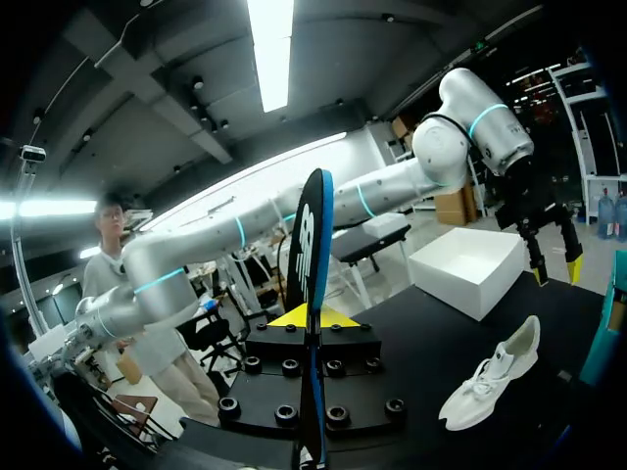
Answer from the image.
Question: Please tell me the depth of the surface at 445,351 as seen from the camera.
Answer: 0.41m

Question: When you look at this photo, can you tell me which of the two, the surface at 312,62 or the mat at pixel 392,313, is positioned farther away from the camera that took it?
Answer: the surface at 312,62

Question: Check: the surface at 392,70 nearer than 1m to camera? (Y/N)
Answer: N

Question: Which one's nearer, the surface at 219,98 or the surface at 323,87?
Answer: the surface at 219,98

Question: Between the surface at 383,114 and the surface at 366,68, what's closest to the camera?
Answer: the surface at 366,68

